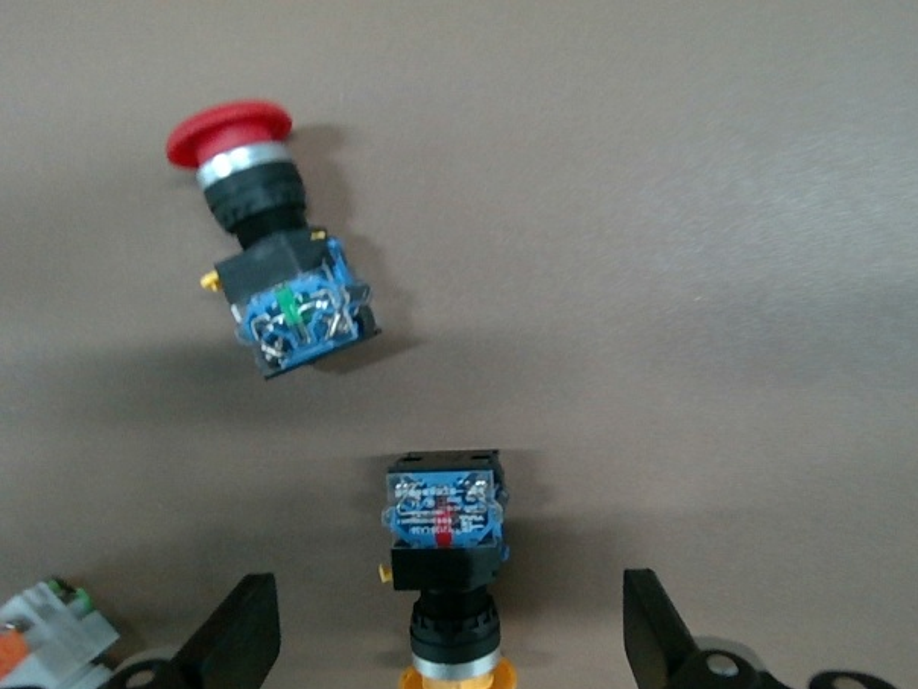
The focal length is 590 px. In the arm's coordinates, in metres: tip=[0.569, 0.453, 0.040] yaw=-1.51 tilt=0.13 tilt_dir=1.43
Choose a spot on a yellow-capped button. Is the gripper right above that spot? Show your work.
Yellow-capped button: pixel (446, 586)
Where the gripper would land: (460, 559)
Offset right in the image ≈ -0.005 m
Offset up in the image ≈ -0.010 m
Image right, in the arm's axes = (cos(yaw), sin(yaw)) = (cos(-1.51), sin(-1.51)) = (0.061, -0.998)
Image up, in the arm's axes = (-sin(yaw), cos(yaw)) = (0.998, 0.061)
Move = offset right * image right + offset up * image up = -0.005 * (0.061, -0.998) + (-0.010) * (0.998, 0.061) = (-0.010, 0.004) m
New position = tip + move = (0.569, 0.453) + (-0.010, 0.004) = (0.559, 0.457) m
Length of the move = sqrt((-0.010)^2 + 0.004^2) = 0.011 m
Lined up (within 0.02 m)? 0.011 < 0.02, so yes
